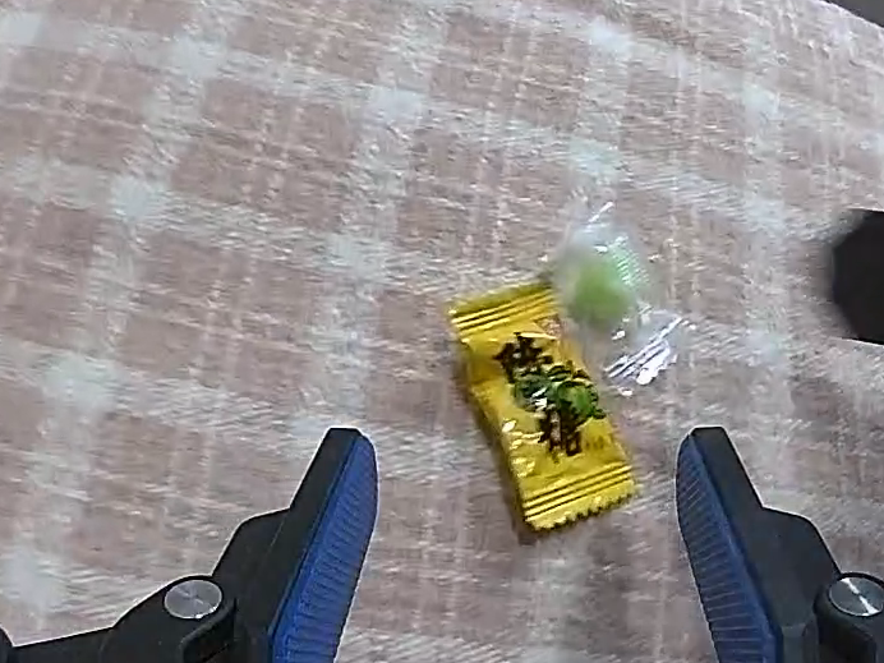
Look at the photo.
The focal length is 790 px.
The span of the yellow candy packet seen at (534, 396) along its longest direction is 1.8 inches.
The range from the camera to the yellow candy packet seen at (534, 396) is 5.8 inches.
